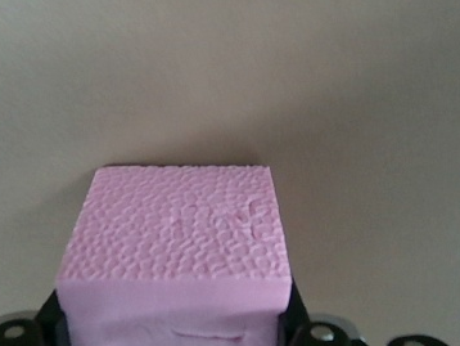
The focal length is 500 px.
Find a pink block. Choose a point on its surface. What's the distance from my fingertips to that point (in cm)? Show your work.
Where the fingertips would meet: pixel (179, 304), depth ≈ 16.4 cm
Pink block: pixel (174, 281), depth ≈ 12.4 cm
Forward = object depth - fingertip depth = 12.4 - 16.4 = -4.0 cm
Right of the fingertips ≈ 0.1 cm
Down from the fingertips ≈ -2.1 cm
Straight-line distance = √(forward² + right² + down²) = √((-4.0)² + 0.1² + (-2.1)²) = 4.5 cm
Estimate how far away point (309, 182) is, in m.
0.179
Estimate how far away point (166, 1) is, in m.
0.156
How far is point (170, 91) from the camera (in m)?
0.167
